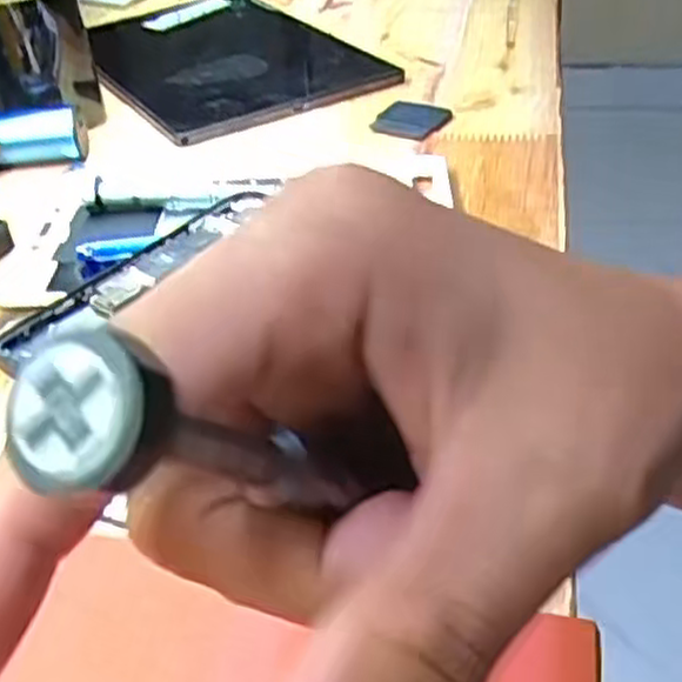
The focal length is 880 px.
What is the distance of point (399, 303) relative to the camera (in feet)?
0.42

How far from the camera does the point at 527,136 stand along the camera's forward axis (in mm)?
484

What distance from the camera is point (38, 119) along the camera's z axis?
46.8 centimetres

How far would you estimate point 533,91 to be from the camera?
1.773 ft

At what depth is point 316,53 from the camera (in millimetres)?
571

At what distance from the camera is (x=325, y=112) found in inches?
20.41

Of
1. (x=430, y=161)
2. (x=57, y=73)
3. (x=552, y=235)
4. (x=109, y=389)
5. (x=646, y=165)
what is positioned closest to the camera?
(x=109, y=389)

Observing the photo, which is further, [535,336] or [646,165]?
[646,165]

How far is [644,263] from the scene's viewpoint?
1.81 metres

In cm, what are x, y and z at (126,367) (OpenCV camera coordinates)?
(-2.1, 0.3, 8.5)

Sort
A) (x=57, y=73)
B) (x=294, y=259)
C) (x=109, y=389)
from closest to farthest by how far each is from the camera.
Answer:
(x=109, y=389)
(x=294, y=259)
(x=57, y=73)

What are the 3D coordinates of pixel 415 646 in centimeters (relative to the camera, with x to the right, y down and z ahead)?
(0.9, 3.8, 10.9)

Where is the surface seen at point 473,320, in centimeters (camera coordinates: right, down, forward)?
(2.0, -0.3, 13.1)

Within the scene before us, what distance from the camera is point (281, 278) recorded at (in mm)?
121

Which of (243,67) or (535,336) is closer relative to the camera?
(535,336)

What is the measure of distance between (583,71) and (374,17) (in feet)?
4.37

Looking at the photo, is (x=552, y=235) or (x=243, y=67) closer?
(x=552, y=235)

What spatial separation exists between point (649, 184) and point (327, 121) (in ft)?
4.72

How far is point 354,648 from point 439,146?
0.41 m

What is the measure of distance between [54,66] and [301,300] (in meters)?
0.46

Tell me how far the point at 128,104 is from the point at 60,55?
47 millimetres

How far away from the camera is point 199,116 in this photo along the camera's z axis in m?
0.52
